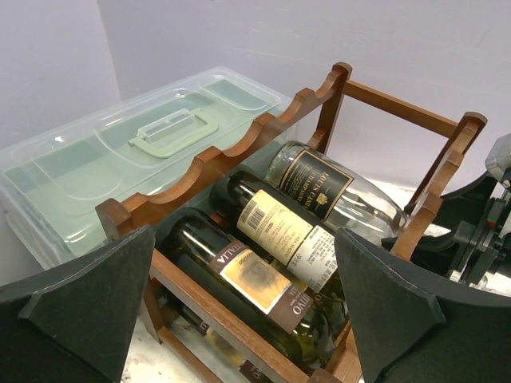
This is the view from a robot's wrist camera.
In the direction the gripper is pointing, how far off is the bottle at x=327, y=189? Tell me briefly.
Estimated 17.6 cm.
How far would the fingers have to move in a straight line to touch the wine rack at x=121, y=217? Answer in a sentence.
The wine rack is 14.7 cm away.
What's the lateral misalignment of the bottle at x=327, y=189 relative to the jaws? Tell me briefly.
9.4 cm right or so.
